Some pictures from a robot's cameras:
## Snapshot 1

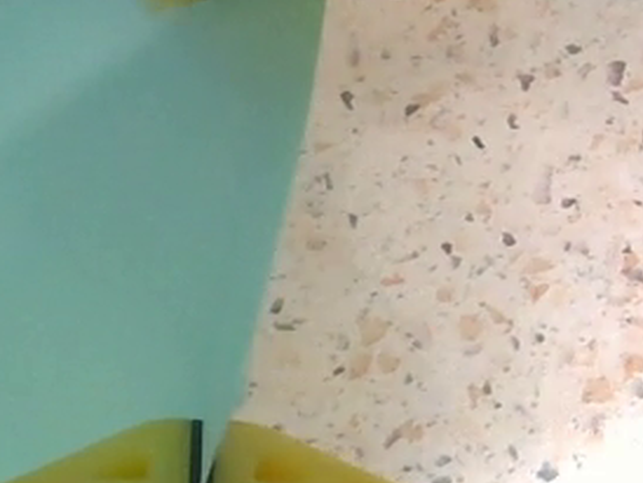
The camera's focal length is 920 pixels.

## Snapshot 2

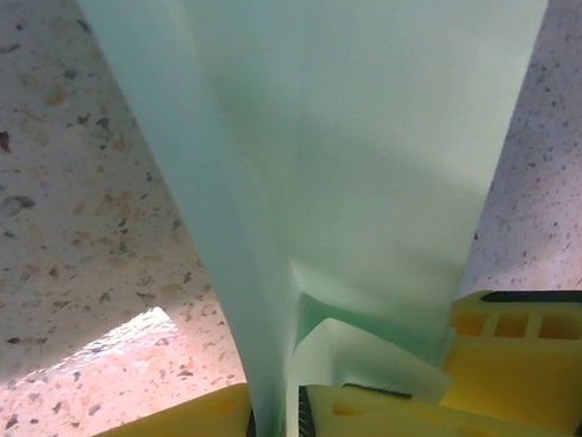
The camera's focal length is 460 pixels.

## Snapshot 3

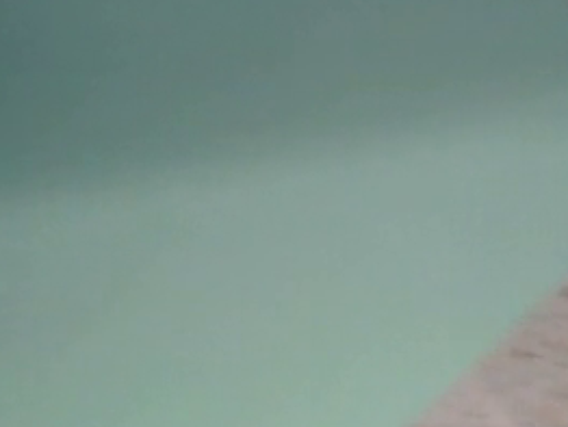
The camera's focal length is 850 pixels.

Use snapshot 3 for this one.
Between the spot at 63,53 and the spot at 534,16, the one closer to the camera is the spot at 63,53.
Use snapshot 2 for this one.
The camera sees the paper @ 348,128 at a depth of 12 centimeters.
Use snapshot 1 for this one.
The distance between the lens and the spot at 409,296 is 13 centimeters.
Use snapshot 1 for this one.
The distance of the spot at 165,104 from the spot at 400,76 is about 3 centimeters.
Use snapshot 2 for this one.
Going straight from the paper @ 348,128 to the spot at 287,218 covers 3 centimeters.
